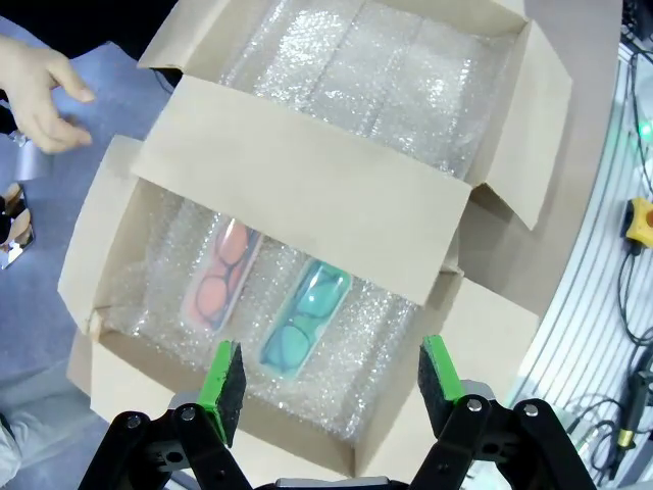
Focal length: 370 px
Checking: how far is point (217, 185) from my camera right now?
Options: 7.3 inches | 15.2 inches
15.2 inches
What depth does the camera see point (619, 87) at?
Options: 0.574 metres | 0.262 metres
0.574 metres
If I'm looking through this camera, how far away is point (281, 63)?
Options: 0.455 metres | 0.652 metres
0.455 metres
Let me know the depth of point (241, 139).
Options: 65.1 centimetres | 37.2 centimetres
37.2 centimetres
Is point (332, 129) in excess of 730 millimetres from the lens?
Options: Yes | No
No
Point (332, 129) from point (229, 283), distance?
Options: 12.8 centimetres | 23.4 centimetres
23.4 centimetres
